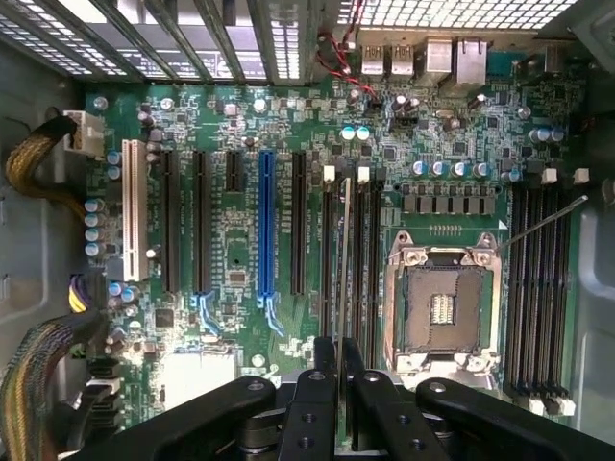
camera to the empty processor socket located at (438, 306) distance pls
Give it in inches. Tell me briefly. Close to 9.7 inches.
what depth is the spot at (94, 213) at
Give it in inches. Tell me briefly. About 9.2 inches from the camera.
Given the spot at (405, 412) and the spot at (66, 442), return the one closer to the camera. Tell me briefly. The spot at (405, 412), I think.
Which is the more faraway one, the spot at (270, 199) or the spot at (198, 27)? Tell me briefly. The spot at (270, 199), it's more distant.
